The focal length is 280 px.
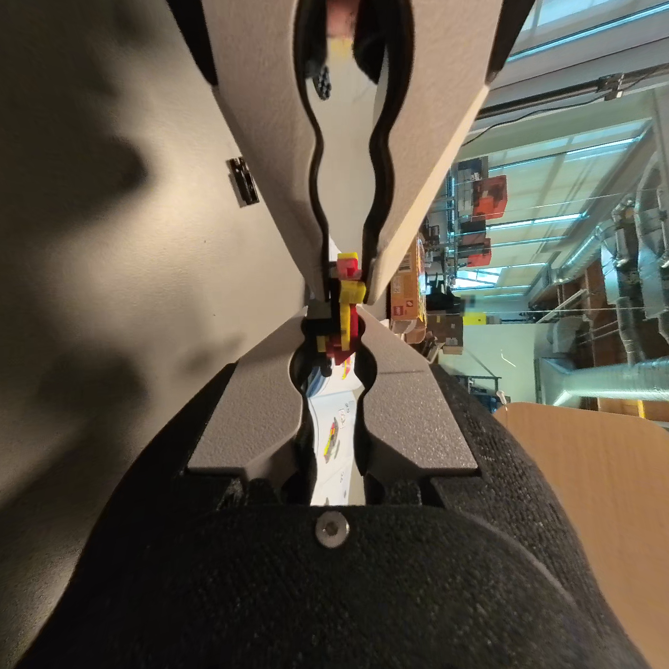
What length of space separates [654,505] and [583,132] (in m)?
3.696

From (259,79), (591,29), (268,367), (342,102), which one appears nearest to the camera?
(259,79)

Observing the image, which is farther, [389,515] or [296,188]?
[296,188]

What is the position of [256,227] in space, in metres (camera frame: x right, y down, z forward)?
(-0.044, -0.061, 0.159)

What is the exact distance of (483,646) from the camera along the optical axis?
0.125 feet

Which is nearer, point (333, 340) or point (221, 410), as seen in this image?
point (221, 410)

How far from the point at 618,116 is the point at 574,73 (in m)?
0.562

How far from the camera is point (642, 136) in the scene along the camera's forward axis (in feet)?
10.418

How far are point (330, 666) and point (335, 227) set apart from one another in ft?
0.891

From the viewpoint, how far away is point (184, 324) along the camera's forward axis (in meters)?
0.117

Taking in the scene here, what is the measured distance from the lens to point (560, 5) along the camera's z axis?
220.8 cm

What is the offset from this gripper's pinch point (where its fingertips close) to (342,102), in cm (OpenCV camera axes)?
(0.8, -21.8, 12.6)

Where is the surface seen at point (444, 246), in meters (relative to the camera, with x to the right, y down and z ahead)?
(1.838, -1.471, 4.693)

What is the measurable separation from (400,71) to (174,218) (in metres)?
0.094

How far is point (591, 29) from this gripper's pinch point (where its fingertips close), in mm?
3852

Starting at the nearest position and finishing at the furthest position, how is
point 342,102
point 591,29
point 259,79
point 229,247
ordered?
point 259,79
point 229,247
point 342,102
point 591,29

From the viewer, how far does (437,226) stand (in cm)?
433.4

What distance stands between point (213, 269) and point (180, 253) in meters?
0.017

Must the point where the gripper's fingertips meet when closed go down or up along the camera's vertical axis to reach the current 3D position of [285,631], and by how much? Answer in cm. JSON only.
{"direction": "down", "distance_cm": 5.5}

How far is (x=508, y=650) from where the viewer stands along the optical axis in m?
0.038

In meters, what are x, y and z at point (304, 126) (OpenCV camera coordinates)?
(-0.007, -0.051, 0.068)

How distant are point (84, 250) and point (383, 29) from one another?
0.338ft

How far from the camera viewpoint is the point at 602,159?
354.2 centimetres

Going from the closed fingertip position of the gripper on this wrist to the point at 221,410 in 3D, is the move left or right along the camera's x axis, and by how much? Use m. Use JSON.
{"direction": "left", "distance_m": 0.031}

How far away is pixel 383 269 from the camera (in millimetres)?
90

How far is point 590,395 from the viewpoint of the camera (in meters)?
4.108

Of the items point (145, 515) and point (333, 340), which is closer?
point (145, 515)
